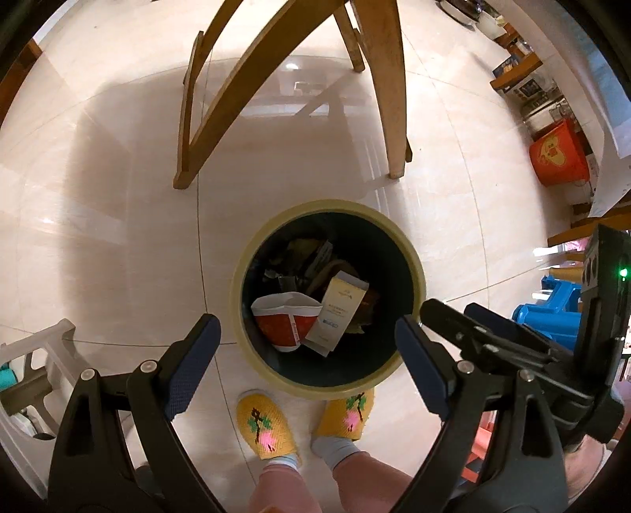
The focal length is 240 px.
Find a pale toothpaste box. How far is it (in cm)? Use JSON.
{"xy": [335, 314], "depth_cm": 35.8}
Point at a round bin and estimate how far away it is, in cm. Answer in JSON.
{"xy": [419, 272], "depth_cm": 27.2}
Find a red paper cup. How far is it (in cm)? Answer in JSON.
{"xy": [286, 324], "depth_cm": 34.7}
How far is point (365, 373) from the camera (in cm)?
29.3
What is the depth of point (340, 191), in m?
0.560
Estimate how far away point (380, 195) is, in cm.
57.5
